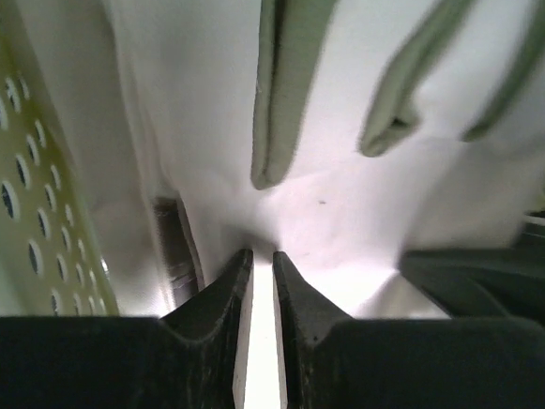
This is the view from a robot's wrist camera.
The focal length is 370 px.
The real-world distance between the spot at (291, 143) and the spot at (206, 399) is approximately 8.3 centimetres.
Relative to the camera, the spot at (411, 93) sits at a depth of 11.7 centimetres.
Looking at the spot at (291, 143) and the spot at (206, 399), the one further back is the spot at (291, 143).
The straight-line distance between the spot at (411, 93) and the spot at (523, 279) is 7.1 centimetres.
As the crow flies, the spot at (110, 58) to the spot at (172, 23) is 1.9 centimetres.
In this photo, of the spot at (340, 404) and the spot at (110, 58), the more distant one is the spot at (110, 58).
